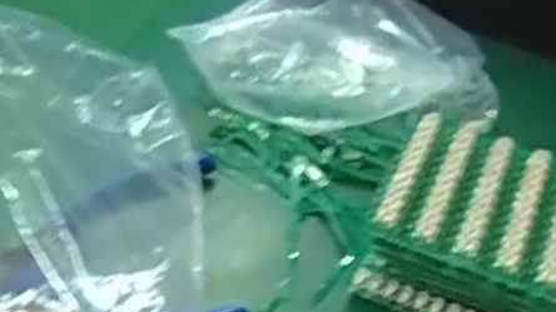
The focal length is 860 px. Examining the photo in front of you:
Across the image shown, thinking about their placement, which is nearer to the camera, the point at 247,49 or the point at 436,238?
the point at 436,238

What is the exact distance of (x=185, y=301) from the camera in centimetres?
37.4

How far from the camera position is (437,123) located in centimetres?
40.7

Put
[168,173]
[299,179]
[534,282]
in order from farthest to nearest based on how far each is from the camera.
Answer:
[299,179] > [168,173] > [534,282]

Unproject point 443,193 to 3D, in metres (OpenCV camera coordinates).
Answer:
(0.075, 0.017, 0.384)

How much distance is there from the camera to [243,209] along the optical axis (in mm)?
488

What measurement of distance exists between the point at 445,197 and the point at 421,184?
0.012 meters

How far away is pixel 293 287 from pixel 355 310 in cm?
3.2

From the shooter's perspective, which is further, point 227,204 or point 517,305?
point 227,204

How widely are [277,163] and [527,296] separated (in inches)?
6.39

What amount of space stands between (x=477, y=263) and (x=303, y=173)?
5.12 inches

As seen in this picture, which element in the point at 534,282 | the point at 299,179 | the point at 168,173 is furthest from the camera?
the point at 299,179

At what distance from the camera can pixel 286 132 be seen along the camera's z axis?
0.471 meters

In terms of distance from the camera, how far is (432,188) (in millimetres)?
383

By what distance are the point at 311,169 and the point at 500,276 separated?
137 mm

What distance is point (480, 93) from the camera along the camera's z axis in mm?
516

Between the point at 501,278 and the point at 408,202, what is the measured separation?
0.052m

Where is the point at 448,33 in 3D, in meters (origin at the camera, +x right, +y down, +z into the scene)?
(0.102, -0.073, 0.514)

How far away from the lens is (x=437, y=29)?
0.509 metres

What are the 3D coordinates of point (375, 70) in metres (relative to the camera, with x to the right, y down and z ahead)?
(0.055, -0.049, 0.490)

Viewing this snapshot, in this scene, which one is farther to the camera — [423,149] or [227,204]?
[227,204]

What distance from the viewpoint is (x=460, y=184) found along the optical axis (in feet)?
1.285

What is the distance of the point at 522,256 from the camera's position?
360 mm
